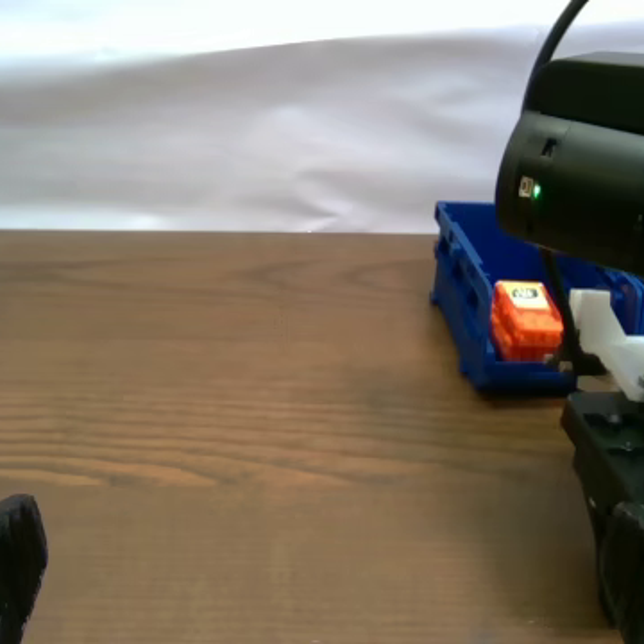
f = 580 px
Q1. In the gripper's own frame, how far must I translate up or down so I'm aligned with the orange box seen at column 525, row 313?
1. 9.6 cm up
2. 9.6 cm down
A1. 2

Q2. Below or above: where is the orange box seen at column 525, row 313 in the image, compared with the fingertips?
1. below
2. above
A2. 2

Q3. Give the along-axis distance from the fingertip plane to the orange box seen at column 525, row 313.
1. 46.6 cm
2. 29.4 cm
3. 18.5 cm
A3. 2

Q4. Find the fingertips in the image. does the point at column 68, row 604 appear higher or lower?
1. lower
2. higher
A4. 1

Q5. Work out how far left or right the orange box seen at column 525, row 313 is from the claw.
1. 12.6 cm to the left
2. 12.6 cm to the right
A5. 2

